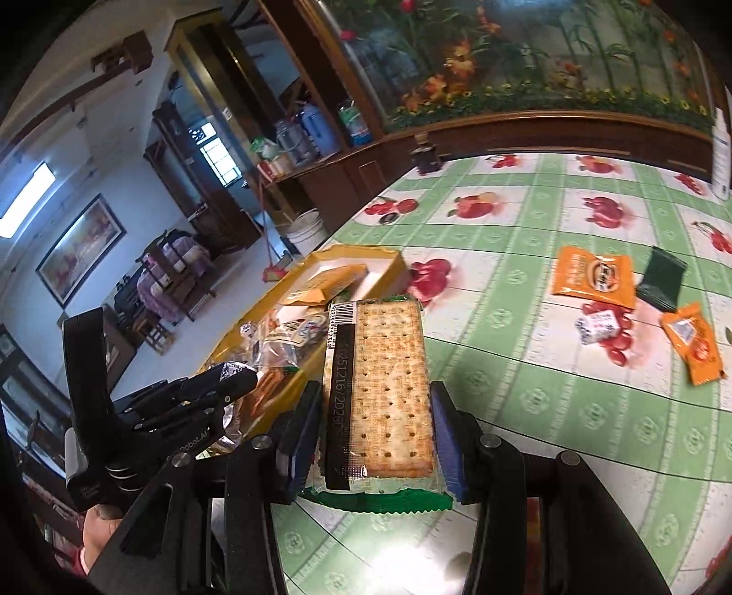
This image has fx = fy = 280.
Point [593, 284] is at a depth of 20.6 cm.
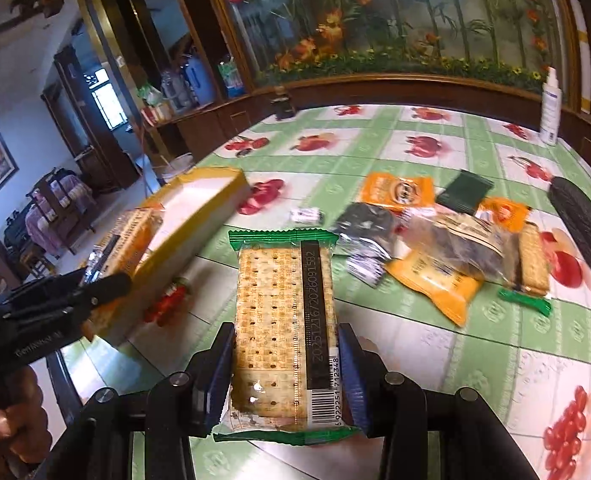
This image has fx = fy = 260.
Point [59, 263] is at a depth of 227.1 cm.
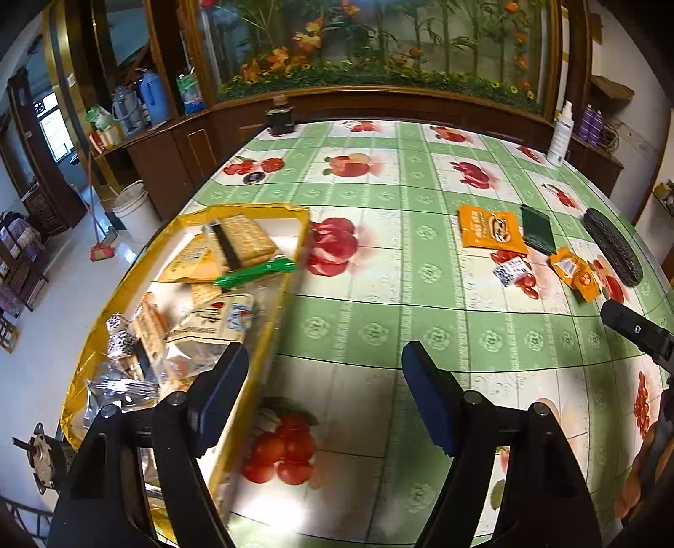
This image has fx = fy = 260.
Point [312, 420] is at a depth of 16.3 cm.
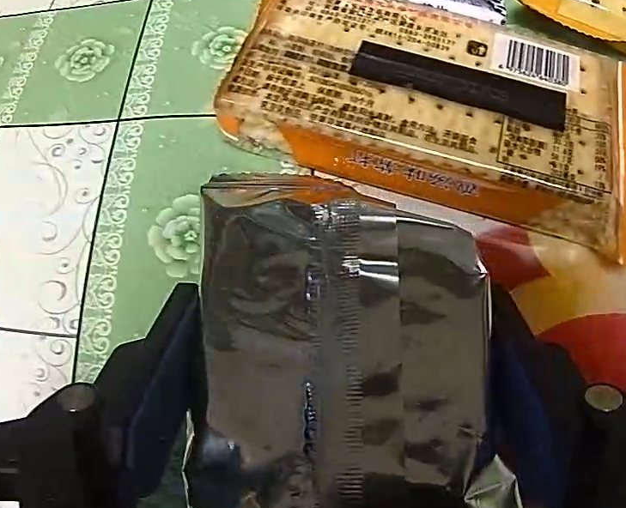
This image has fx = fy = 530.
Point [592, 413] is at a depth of 7.4 cm.
